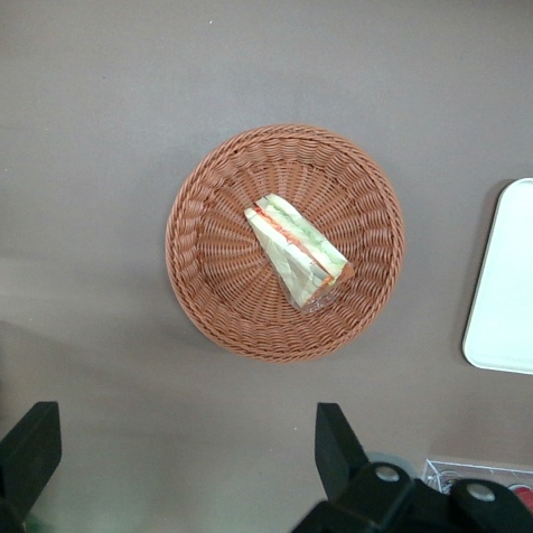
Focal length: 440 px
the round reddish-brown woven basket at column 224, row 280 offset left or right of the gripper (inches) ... right: 0.6
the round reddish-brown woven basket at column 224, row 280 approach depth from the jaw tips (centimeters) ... 41.7
